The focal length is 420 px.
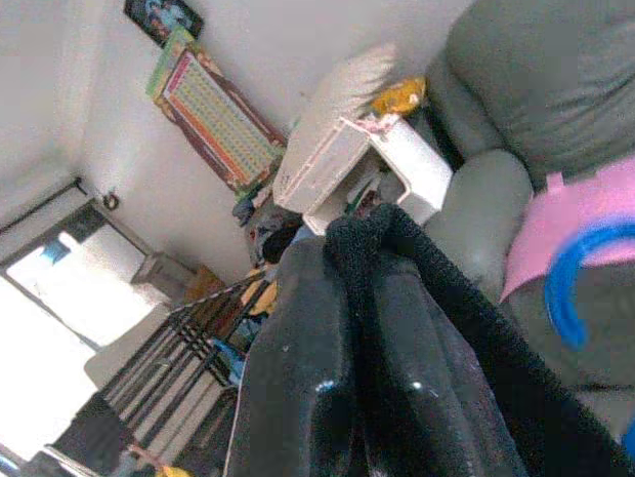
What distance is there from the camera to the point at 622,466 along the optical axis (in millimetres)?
88

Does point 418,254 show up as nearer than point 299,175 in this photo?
Yes

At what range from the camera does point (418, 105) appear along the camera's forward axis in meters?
1.392

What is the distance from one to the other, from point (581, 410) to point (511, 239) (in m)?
0.991

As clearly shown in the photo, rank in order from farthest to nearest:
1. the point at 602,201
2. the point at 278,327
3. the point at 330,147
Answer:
the point at 330,147 → the point at 602,201 → the point at 278,327

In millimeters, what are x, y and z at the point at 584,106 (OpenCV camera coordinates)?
(660, -327, 1010)

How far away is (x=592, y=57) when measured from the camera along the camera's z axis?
3.144 ft

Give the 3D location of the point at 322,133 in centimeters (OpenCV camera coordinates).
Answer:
(1.3, -30.5, 120.6)

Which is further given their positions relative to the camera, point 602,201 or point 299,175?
point 299,175

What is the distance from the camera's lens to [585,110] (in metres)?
1.013

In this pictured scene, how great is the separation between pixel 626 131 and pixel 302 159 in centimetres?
82.0

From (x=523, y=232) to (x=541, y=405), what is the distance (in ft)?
3.233

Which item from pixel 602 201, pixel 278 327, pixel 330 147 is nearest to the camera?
pixel 278 327

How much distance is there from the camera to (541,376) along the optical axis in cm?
9.1

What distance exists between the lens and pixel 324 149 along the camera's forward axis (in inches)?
43.90

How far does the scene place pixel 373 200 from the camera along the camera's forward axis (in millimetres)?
1223

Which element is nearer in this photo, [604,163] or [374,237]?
[374,237]

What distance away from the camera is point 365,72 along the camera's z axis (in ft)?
4.321

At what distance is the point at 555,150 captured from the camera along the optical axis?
1.102 m

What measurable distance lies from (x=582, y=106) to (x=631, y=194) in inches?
11.61

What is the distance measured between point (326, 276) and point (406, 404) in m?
0.025

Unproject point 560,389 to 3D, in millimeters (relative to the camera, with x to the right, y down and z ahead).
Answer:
(54, 33, 91)

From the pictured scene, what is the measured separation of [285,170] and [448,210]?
552 millimetres
